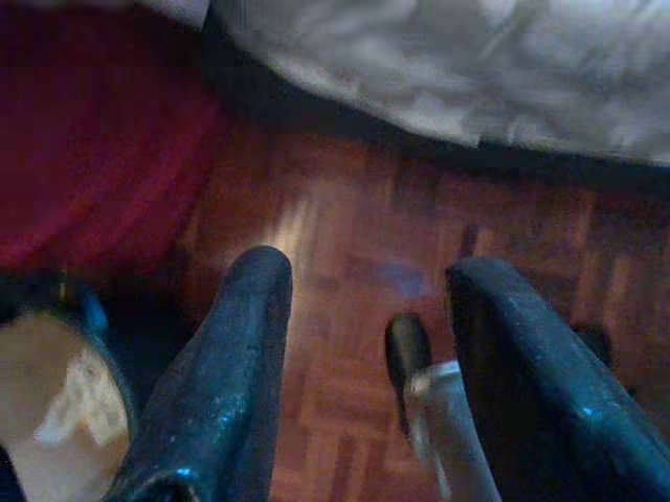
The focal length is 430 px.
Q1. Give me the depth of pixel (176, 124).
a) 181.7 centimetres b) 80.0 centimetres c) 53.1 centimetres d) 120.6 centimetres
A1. c) 53.1 centimetres

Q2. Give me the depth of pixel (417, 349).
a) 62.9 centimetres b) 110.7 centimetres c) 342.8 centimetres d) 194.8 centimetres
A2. a) 62.9 centimetres

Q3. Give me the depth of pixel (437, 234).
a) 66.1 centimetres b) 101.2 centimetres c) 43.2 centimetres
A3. a) 66.1 centimetres

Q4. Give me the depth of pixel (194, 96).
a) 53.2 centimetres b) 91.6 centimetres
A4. a) 53.2 centimetres

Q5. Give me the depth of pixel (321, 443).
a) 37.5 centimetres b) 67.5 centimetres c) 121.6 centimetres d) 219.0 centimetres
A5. b) 67.5 centimetres

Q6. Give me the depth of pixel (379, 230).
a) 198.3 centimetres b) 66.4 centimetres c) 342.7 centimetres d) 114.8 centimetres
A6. b) 66.4 centimetres

